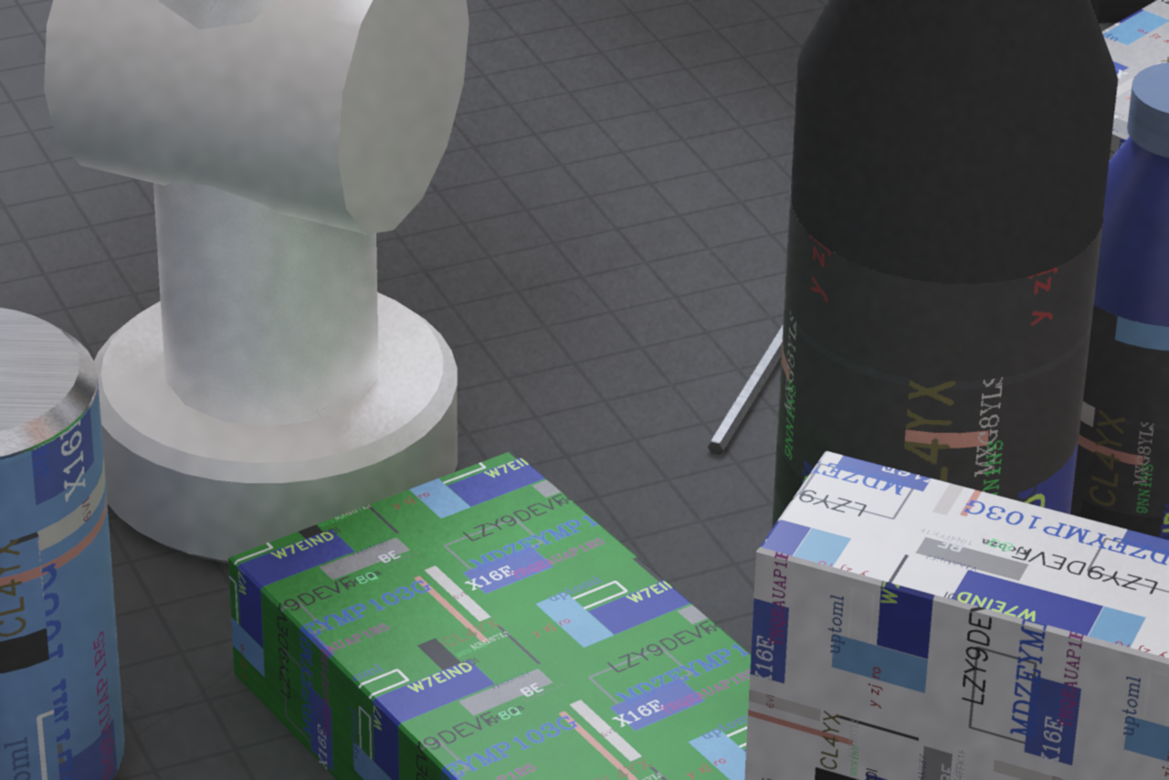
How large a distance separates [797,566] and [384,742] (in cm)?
20.6

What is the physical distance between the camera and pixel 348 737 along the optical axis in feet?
2.944

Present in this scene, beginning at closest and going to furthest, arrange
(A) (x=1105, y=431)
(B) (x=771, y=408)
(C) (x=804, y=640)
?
1. (C) (x=804, y=640)
2. (A) (x=1105, y=431)
3. (B) (x=771, y=408)

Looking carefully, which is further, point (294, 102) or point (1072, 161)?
point (294, 102)

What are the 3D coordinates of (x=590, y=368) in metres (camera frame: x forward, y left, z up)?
(1.074, -0.002, 0.006)

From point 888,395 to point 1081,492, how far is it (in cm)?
14.6

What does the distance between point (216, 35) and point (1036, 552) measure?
12.04 inches

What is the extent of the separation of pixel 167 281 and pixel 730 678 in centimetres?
20.4

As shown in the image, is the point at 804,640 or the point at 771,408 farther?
the point at 771,408

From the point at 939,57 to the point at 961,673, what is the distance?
173 millimetres

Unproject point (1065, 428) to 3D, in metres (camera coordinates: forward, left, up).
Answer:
(0.876, -0.118, -0.010)

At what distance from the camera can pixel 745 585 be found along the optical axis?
98.5 cm

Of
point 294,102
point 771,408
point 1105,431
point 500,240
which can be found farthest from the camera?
point 500,240

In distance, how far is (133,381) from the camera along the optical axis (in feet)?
3.287

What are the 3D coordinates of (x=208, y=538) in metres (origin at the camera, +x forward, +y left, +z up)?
(0.982, 0.104, -0.041)

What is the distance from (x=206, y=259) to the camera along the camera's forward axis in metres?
0.959

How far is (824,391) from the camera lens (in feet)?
2.846

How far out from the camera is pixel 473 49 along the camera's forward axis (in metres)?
1.241

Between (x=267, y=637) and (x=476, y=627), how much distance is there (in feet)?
0.191

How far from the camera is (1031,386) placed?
0.857m

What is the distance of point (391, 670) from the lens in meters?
0.887

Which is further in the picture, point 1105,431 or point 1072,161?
point 1105,431

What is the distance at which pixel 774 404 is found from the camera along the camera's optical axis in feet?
3.477
